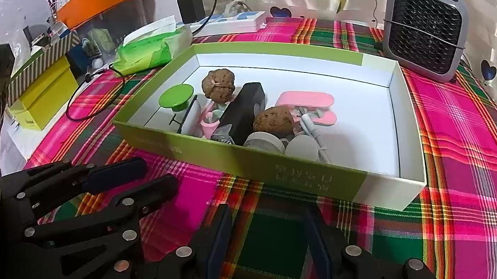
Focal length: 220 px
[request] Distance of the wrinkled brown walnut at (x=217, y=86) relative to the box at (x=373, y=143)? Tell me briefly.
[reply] Straight line: 130 mm.
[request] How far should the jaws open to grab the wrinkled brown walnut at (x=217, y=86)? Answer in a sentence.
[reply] I'd put it at 26 mm.
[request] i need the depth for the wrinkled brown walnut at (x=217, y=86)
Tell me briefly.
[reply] About 156 mm from the camera.
